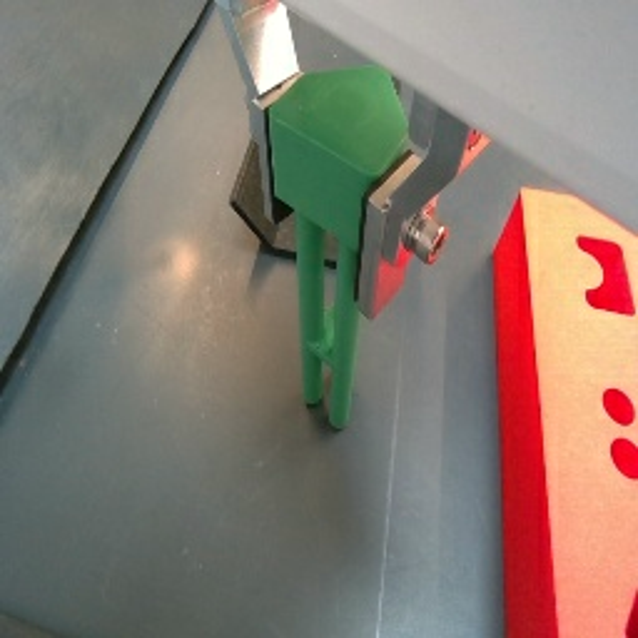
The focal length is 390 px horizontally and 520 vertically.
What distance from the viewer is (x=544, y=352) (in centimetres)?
20.2

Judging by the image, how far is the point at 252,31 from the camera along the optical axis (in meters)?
0.130

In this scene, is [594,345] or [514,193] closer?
[594,345]

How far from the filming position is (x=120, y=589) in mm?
201

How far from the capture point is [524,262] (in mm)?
233

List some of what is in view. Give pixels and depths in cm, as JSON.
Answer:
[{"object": "board", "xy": [571, 424], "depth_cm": 18.6}]

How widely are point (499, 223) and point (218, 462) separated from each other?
250 mm

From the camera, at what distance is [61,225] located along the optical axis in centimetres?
28.3

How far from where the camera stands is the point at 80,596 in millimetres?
200

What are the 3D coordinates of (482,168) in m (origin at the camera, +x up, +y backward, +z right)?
(0.098, -0.334, 0.147)

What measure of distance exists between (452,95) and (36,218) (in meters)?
0.300

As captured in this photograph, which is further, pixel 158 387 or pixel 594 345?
pixel 158 387

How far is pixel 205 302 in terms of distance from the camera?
0.276 meters

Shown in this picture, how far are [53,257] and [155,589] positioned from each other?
188 millimetres

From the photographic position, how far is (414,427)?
9.37 inches

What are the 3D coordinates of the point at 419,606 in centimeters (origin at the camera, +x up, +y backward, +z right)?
(-11.1, -19.8, 5.5)

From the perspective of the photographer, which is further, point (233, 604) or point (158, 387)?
point (158, 387)

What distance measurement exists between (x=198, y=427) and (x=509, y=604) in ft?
0.604
